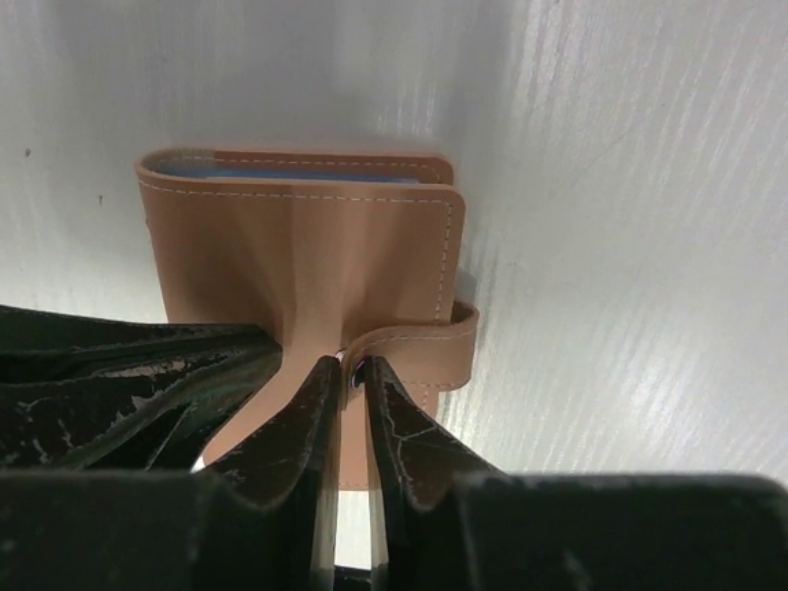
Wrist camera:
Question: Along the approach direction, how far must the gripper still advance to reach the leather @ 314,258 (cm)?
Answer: 1.7 cm

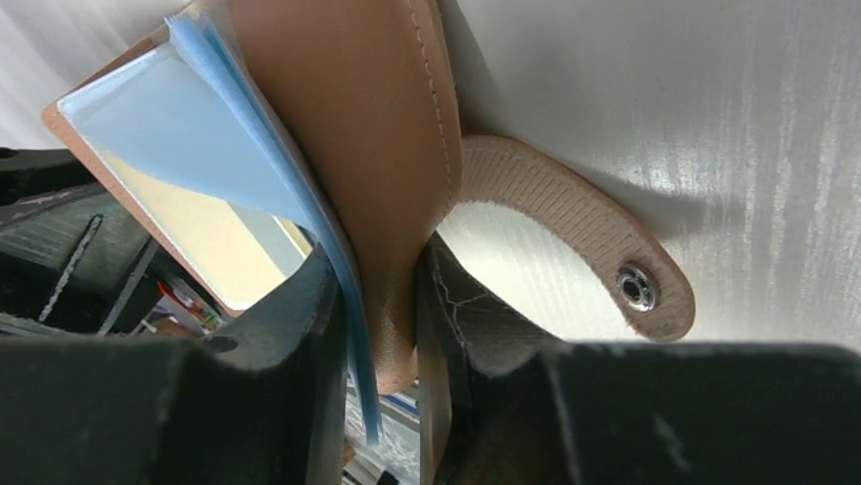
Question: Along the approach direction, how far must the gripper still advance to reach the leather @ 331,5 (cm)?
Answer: 0.7 cm

